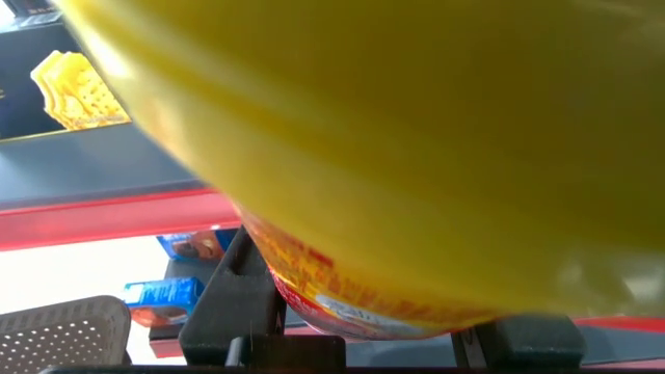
The grey basket @ (62, 332) or pixel (77, 108): which one is nearer the camera? Answer in a sentence.
From the camera's viewpoint, the closer of the grey basket @ (62, 332) and pixel (77, 108) is the grey basket @ (62, 332).

Guess how far pixel (34, 101) is from the lens. Answer in a sentence.
From the lens, pixel (34, 101) is about 296 millimeters away.

I need to know: is pixel (213, 235) nearer the camera than pixel (191, 223) is? Write 1 for yes and 0 for no.
0

I need to know which is nearer the camera, pixel (72, 351) or pixel (94, 133). Answer in a sentence.
When pixel (72, 351) and pixel (94, 133) are compared by distance to the camera, the closer is pixel (72, 351).

What's the camera depth reading for pixel (194, 279)? Answer in a sentence.
In this image, the depth of pixel (194, 279) is roughly 541 millimeters.

Estimate how far pixel (94, 133) lies from the grey basket @ (62, 332) in the physical scene. Answer in a sentence.
Between the grey basket @ (62, 332) and pixel (94, 133), the distance is 175 millimeters.

